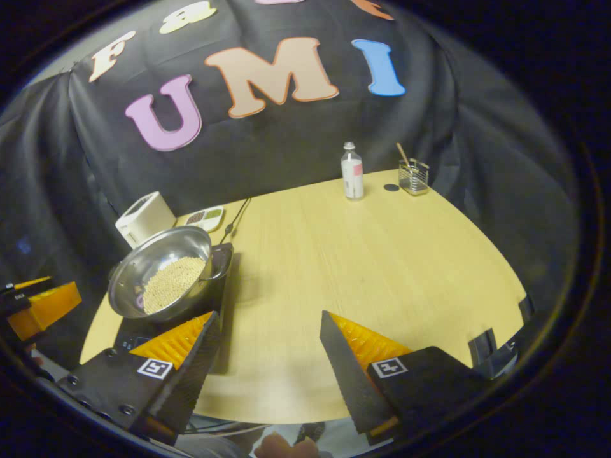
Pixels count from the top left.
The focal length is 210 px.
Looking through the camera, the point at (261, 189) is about 73.3 cm away.
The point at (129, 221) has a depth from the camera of 44.9 cm.
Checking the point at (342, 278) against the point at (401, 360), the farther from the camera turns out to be the point at (342, 278).
